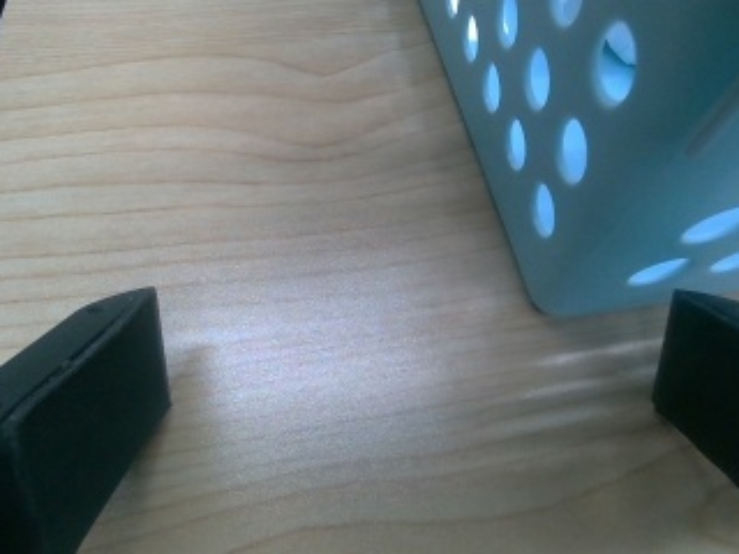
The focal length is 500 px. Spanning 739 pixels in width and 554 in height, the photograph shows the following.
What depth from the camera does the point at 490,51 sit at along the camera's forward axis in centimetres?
14.7

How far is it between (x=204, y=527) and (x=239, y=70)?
0.16m

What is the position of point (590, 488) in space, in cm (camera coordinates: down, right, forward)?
(5.3, 5.5, 12.6)

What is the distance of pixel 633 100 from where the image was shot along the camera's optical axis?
0.290 ft

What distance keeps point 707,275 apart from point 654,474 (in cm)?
5.5

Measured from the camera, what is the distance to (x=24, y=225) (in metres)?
0.16

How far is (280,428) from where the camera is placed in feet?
0.43

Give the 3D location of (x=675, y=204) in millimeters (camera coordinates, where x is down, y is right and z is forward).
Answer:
(-14, 60, 98)

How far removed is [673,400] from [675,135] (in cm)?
5.1

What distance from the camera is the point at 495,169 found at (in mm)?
158

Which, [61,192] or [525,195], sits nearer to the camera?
[525,195]

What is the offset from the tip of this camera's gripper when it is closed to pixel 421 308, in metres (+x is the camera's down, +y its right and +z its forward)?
(0.002, 0.007, 0.035)

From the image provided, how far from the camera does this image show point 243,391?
136 mm

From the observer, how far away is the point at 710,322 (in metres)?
0.09

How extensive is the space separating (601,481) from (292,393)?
0.271 feet

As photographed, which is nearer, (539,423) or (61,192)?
(539,423)

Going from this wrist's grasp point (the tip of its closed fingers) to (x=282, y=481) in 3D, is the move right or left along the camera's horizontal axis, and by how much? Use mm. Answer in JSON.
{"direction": "left", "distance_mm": 30}

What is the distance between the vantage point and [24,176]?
168mm

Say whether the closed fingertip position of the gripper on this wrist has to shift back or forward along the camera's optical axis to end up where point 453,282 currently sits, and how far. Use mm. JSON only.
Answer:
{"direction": "forward", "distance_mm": 38}

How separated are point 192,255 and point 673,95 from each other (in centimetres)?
13.0

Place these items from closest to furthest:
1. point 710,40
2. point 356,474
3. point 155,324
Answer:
point 710,40 < point 155,324 < point 356,474

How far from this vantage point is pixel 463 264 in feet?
0.51

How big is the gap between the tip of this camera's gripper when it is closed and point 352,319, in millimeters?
36

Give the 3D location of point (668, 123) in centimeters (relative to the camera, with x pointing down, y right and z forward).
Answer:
(-2.6, 5.0, 8.3)

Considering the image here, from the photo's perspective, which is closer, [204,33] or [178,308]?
[178,308]

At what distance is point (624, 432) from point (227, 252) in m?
0.12

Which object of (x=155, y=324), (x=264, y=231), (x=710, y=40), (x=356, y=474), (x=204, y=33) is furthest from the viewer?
(x=204, y=33)
